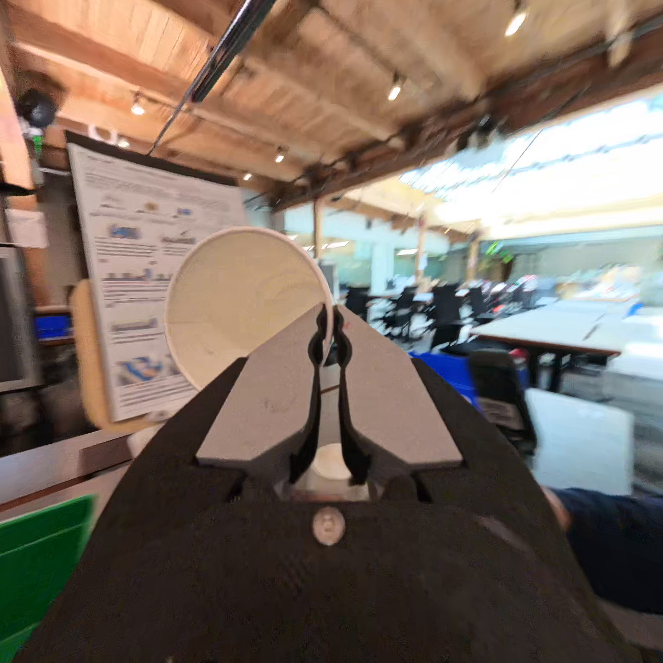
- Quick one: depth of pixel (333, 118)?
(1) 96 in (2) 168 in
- (2)
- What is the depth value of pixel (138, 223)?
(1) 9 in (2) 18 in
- (2)
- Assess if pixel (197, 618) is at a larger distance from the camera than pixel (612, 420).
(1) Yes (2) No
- (2)
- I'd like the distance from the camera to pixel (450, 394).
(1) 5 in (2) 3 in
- (2)
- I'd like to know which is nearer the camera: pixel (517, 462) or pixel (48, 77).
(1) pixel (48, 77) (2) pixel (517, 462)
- (2)
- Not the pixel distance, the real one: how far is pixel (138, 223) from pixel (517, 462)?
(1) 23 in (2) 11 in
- (1)
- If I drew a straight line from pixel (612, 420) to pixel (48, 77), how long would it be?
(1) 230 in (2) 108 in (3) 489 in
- (1)
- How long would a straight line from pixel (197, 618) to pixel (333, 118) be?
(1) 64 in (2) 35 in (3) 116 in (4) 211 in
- (4)
